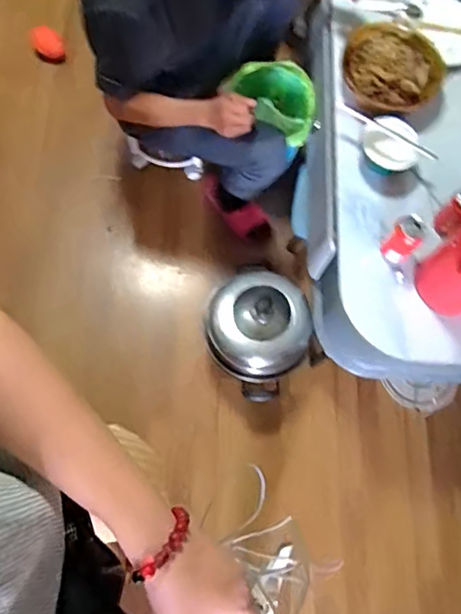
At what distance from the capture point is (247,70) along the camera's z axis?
1.481m

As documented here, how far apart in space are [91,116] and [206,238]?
0.551m

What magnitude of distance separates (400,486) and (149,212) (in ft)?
3.616

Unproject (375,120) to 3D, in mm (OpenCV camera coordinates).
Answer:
(334, -430, 1205)

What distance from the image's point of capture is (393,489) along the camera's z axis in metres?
1.545

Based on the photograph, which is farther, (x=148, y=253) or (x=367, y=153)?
(x=148, y=253)

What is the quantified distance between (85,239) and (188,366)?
52.2 centimetres

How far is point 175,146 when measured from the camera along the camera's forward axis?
4.454ft

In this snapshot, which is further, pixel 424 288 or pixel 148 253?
pixel 148 253

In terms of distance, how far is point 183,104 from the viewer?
119.1cm

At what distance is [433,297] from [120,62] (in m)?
0.831

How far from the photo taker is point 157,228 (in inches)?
66.02

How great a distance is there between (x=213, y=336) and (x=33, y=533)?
1016 mm

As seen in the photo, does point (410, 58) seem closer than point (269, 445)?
Yes

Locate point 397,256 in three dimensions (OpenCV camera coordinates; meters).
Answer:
(0.358, -0.109, 1.134)

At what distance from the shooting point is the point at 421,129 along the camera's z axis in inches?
48.88

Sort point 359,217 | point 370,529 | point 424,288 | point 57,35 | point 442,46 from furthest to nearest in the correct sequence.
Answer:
point 57,35
point 370,529
point 442,46
point 359,217
point 424,288

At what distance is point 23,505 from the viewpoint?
365 millimetres

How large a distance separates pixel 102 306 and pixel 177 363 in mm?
307

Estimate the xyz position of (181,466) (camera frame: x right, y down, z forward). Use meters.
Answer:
(-0.132, 0.432, 1.470)

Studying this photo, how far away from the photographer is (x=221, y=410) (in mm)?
1528

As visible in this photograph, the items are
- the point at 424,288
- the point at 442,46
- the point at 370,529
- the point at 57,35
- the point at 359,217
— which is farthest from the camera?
the point at 57,35

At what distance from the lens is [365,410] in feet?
5.118
